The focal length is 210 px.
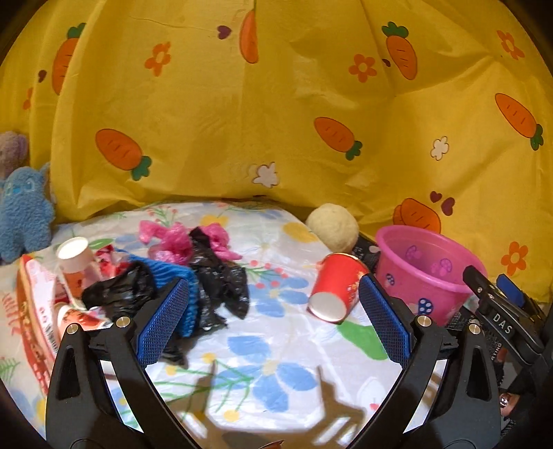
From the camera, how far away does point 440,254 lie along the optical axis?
35.9cm

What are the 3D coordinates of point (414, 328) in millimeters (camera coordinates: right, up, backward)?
(55, -43, -61)

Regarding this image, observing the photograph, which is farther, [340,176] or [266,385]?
[340,176]

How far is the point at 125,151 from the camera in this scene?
0.382 metres

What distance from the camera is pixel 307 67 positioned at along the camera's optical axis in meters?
0.439

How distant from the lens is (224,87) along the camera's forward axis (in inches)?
12.76

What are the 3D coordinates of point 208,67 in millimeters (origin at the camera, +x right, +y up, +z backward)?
(-120, 284, -301)

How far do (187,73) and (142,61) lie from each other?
147 mm

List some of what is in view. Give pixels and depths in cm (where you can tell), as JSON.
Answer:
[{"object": "blue foam net", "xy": [174, 273]}, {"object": "white paper cup", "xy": [74, 257]}, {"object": "blue plush toy", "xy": [24, 210]}, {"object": "red paper cup", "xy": [337, 288], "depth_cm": 23.5}, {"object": "floral cloth", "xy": [277, 345], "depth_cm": 20.8}]

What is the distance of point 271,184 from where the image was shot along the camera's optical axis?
468 mm

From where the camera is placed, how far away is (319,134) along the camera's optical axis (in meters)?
0.535

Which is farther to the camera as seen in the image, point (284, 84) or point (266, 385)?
point (284, 84)

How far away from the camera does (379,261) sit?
34.0 centimetres

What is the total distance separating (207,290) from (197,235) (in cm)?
7.6

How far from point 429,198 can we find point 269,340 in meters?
0.516

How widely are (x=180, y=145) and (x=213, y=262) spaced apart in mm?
278

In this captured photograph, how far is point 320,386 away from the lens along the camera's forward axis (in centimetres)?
16.0

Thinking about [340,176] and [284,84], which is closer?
[284,84]
